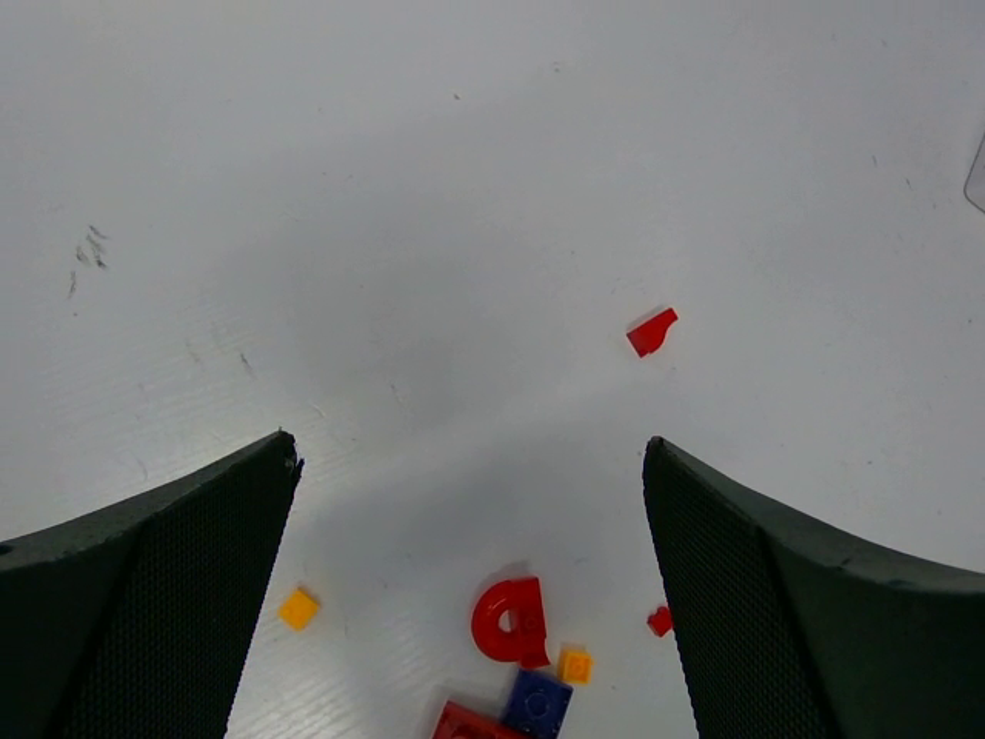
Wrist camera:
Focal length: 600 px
Question: How far are you from the orange lego located at column 299, row 608? Measure from the fingertips.
Answer: about 8.9in

